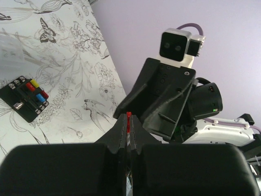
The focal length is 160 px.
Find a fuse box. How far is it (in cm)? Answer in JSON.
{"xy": [25, 98], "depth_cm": 32.3}
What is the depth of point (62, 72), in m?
0.470
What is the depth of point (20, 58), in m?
0.363
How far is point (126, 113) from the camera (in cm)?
14.5
